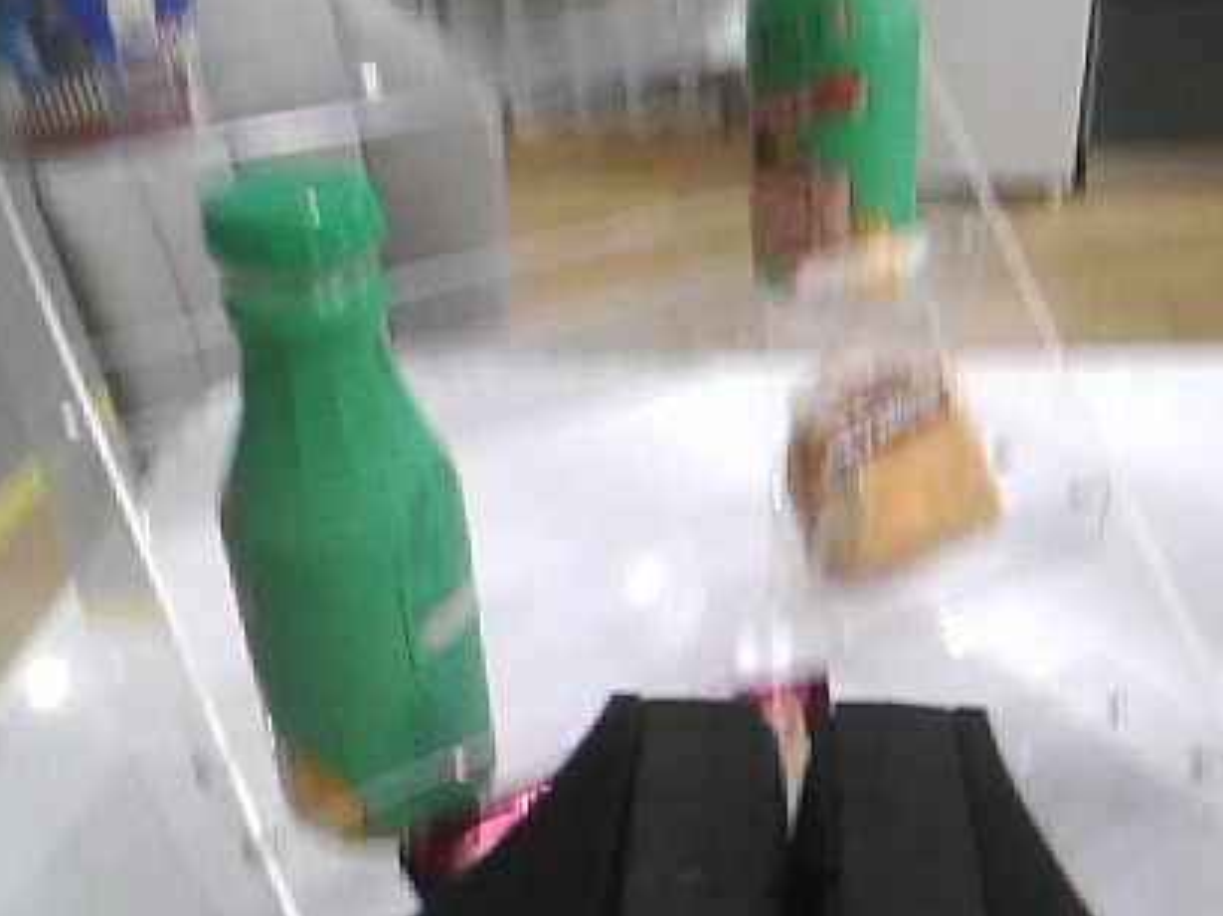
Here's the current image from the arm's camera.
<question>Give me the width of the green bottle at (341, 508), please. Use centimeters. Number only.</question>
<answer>6.2</answer>
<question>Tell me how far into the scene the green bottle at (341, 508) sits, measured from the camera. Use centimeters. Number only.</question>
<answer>38.8</answer>
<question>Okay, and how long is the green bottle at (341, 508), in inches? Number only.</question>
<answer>7.5</answer>
